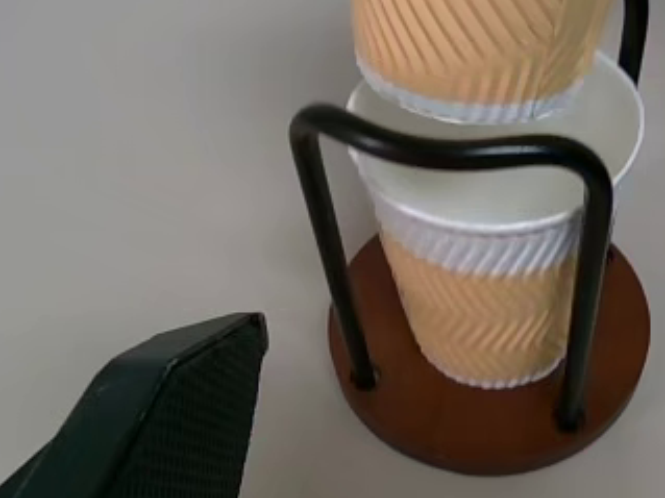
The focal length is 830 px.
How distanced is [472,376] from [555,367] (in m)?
0.027

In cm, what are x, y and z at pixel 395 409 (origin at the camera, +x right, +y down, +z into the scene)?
(1.9, 4.8, 24.6)

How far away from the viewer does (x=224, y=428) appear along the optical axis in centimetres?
9.1

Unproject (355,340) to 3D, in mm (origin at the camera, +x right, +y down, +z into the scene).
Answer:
(7, 26, 235)

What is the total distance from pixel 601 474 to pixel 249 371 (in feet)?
0.555

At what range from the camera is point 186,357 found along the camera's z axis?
0.271ft

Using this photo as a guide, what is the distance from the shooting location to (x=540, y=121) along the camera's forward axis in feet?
0.633

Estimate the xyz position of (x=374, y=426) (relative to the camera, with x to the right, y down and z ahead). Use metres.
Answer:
(0.013, 0.053, 0.246)

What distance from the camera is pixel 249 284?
0.964 feet

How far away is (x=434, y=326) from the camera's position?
0.229 meters

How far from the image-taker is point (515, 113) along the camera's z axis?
16.3 centimetres

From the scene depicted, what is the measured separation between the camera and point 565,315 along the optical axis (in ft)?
0.727

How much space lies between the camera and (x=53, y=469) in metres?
0.068

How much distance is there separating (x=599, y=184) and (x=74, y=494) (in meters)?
0.124

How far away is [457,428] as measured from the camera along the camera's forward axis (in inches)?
9.43

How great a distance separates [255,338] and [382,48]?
0.266 ft
